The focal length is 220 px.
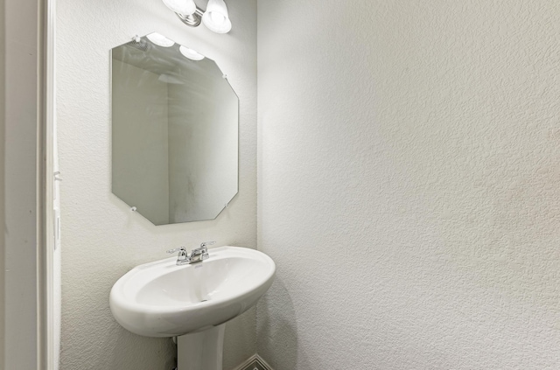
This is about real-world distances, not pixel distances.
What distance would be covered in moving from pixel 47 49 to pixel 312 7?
3.45 ft

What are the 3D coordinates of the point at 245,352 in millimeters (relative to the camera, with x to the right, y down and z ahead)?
(-192, 928, 1216)

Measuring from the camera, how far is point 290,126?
1077mm

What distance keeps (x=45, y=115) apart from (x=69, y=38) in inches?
30.0

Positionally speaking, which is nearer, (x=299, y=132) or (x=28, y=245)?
(x=28, y=245)

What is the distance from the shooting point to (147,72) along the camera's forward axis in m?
0.93

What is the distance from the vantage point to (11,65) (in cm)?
23

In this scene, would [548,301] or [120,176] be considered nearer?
[548,301]

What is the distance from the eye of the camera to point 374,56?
79cm

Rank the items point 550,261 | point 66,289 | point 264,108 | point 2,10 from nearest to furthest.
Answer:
point 2,10 → point 550,261 → point 66,289 → point 264,108

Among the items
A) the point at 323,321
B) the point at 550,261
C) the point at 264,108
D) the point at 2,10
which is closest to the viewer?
the point at 2,10

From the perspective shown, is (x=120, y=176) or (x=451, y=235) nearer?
(x=451, y=235)

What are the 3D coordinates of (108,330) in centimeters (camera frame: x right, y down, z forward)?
(-64, 54, 81)

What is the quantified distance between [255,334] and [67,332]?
85 cm

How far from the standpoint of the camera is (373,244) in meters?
0.80

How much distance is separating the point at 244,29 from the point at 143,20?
0.52 meters

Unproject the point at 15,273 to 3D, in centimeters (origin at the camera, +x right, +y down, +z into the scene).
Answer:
(-28, 9, 23)

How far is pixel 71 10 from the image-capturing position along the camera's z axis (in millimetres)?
741

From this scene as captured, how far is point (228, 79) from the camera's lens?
116cm

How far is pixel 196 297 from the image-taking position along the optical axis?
93 centimetres

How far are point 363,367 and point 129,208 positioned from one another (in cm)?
108

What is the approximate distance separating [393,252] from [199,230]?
32.7 inches

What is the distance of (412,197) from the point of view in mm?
710
